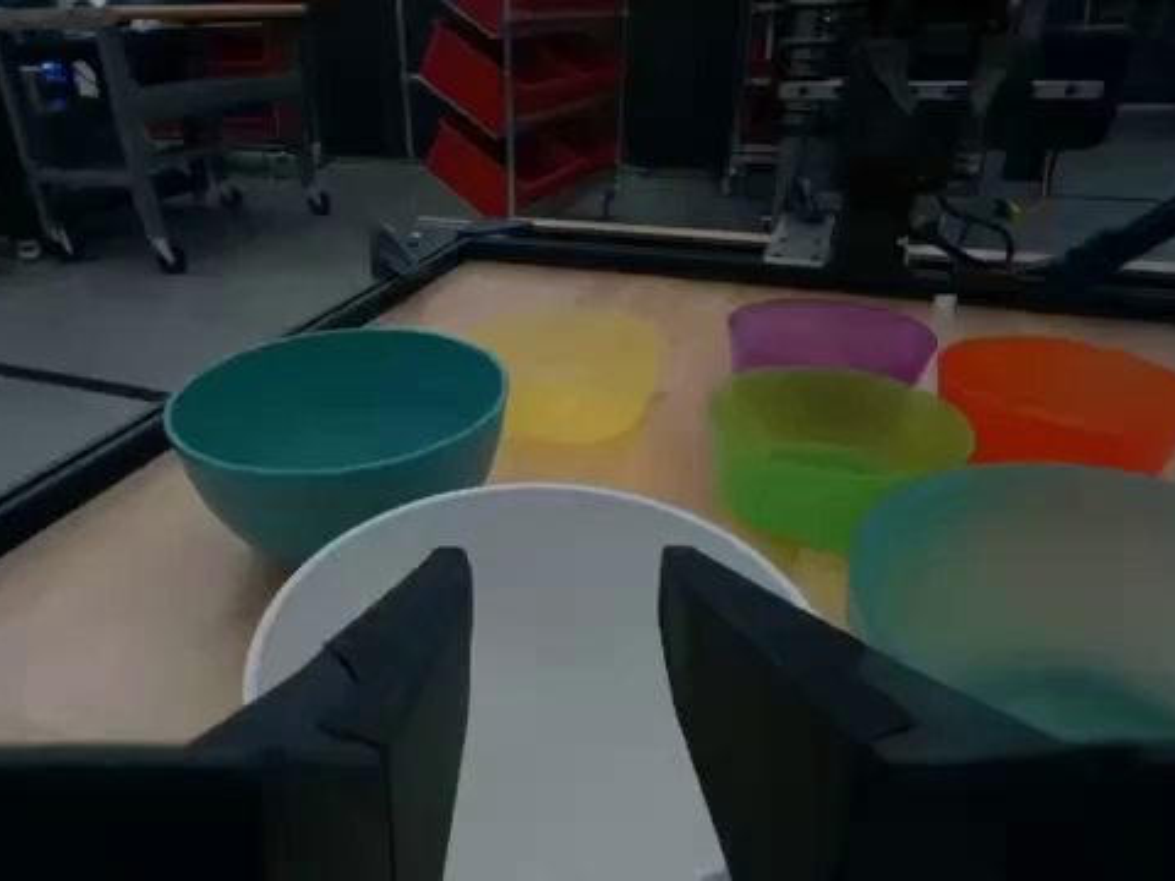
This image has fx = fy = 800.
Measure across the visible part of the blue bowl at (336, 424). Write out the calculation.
Actual size ≈ 14.4 cm
Edge pixels: (197, 489), (496, 359)
Size in pixels = √((496 − 197)² + (489 − 359)²) = 326 px
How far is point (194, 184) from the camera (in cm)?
414.7
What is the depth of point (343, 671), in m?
0.070
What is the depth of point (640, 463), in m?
0.425
